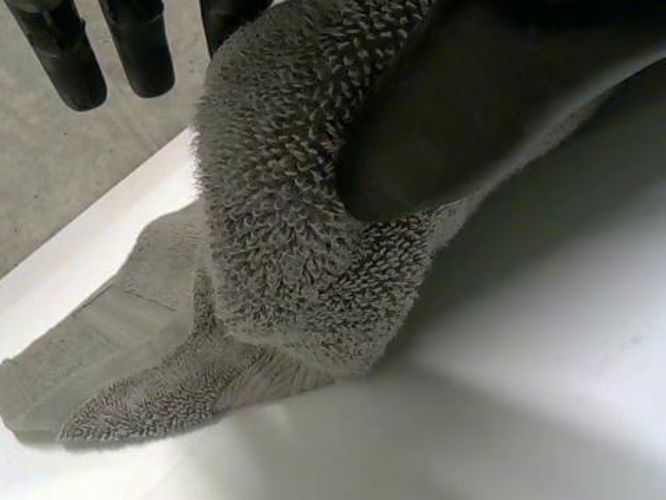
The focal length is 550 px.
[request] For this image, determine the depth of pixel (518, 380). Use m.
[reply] It's about 0.164 m away.
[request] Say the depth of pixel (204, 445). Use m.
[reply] Close to 0.210 m.
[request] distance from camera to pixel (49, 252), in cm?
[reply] I'd say 61.7 cm.
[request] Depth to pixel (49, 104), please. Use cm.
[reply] It's about 64.4 cm away.
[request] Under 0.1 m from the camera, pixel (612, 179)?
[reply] no
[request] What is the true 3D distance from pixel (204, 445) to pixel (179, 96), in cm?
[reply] Looks like 62.2 cm.
